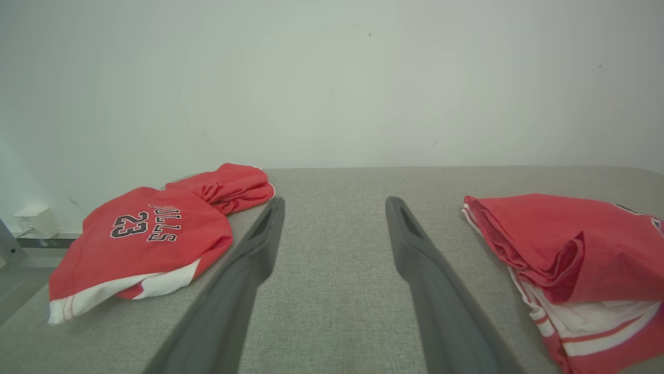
Prompt: The spot at [572, 134] — depth? (Unit: inches)
Response: 24.8

Prompt: camera to the spot at [96, 141] distance pls
(Unit: inches)
Response: 24.5

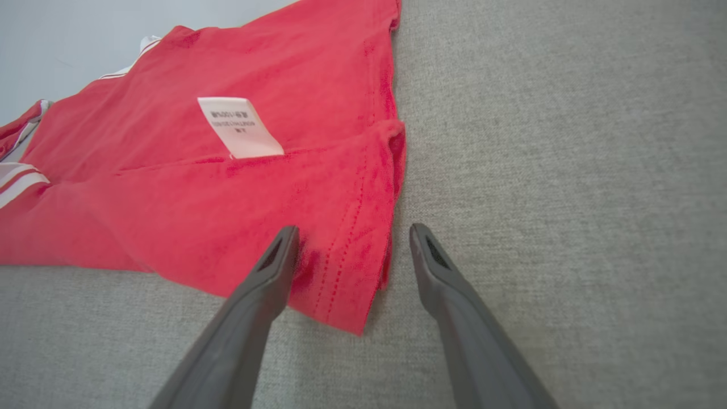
Prompt: The spot at [597, 305] — depth? (Unit: inches)
Response: 3.2

Prompt: camera to the spot at [100, 177] distance pls
(Unit: inches)
Response: 7.2

